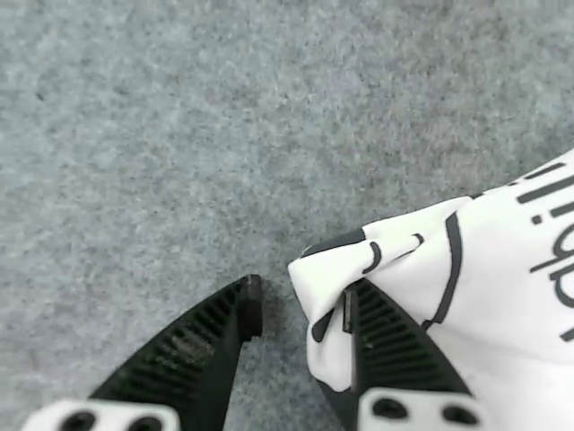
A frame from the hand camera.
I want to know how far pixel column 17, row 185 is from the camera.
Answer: approx. 11.8 centimetres
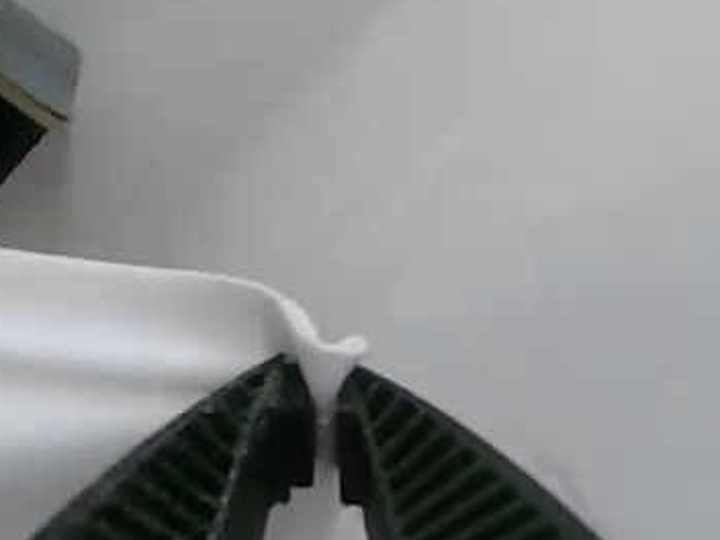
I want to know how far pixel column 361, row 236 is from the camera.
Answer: approx. 90.5 centimetres
